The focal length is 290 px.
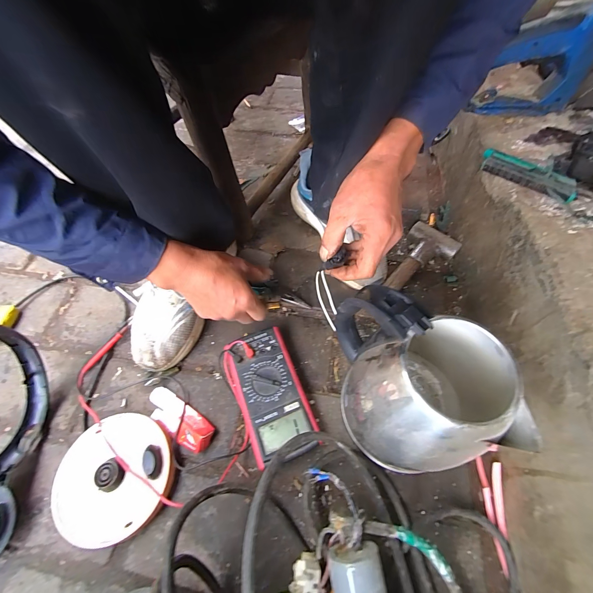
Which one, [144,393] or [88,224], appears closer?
[88,224]

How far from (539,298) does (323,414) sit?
30.9cm

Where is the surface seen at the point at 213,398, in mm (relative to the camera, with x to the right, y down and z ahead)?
(-124, 153, 427)

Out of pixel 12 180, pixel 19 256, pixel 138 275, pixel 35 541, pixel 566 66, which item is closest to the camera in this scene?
pixel 12 180

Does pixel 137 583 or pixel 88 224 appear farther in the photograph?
pixel 137 583

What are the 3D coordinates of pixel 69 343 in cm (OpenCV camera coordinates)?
(-38.5, 8.0, 48.4)

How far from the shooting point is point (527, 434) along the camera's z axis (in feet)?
0.75

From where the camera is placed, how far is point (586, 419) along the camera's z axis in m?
0.26

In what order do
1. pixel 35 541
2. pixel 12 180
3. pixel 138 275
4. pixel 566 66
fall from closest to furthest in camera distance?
pixel 12 180 < pixel 138 275 < pixel 35 541 < pixel 566 66

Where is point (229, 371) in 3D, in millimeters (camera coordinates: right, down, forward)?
(-98, 110, 417)

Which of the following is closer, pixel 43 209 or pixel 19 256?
pixel 43 209

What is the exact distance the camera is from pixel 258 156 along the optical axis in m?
0.72

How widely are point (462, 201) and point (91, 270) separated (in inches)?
23.99

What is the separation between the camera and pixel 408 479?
0.37 meters

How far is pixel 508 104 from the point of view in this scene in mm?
489

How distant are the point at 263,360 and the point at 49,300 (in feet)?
1.42

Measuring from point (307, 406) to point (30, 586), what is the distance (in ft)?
1.26

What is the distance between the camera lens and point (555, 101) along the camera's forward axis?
48.3cm

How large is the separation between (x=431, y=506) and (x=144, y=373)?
441 millimetres

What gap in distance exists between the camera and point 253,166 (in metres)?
0.71

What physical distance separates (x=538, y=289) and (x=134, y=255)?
1.492ft

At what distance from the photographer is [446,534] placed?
343 mm

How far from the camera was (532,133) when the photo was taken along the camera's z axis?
0.48 meters
